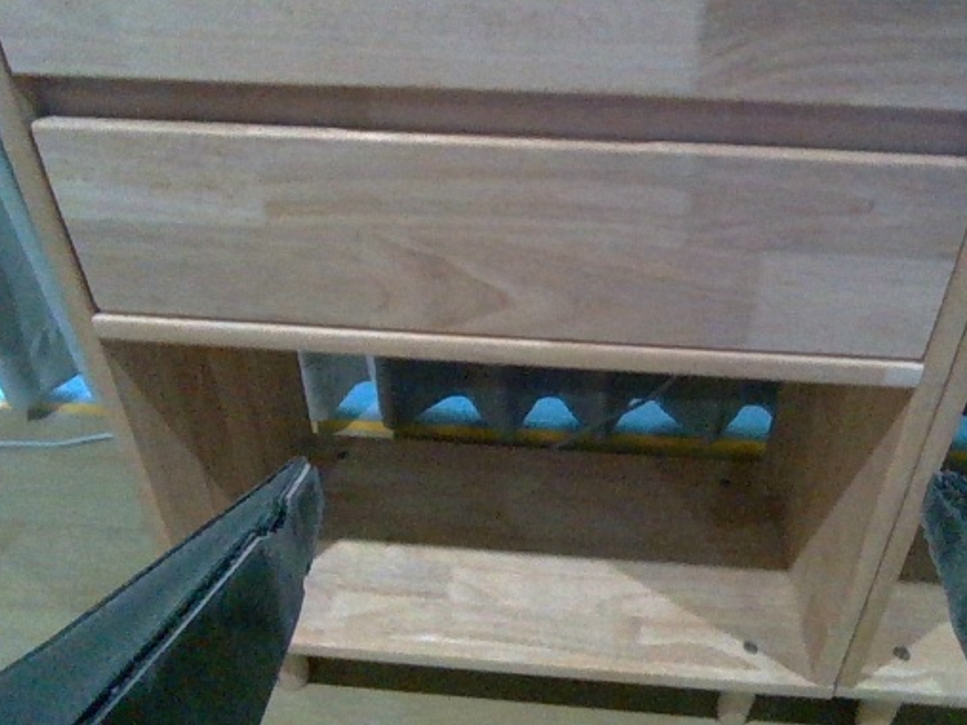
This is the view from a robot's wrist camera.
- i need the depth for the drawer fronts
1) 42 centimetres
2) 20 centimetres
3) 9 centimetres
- 1)
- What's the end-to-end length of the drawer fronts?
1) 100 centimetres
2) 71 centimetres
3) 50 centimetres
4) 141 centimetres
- 3)
